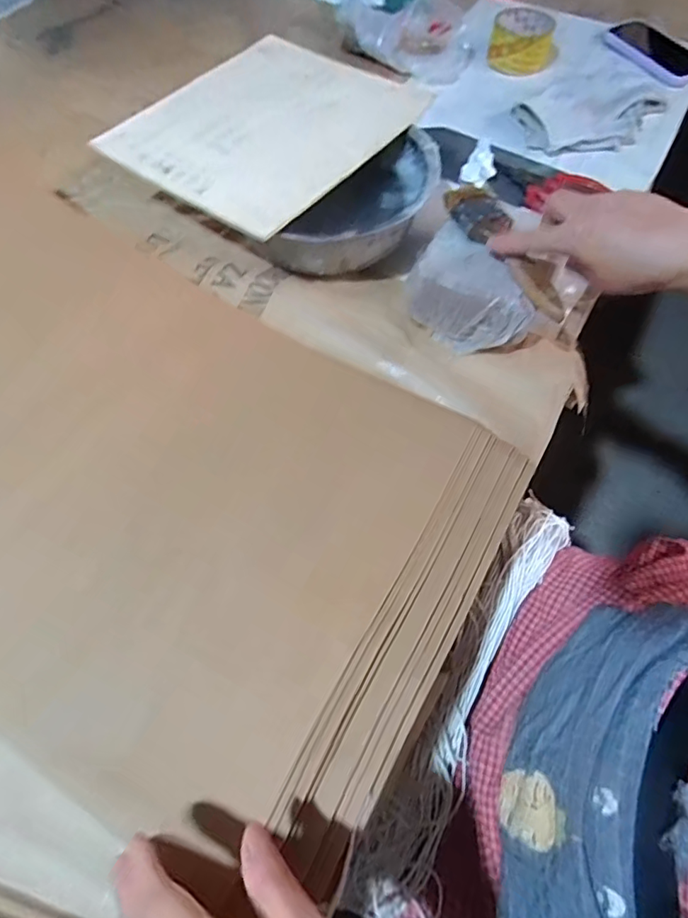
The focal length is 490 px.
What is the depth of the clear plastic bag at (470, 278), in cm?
45.6
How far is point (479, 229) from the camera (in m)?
0.430
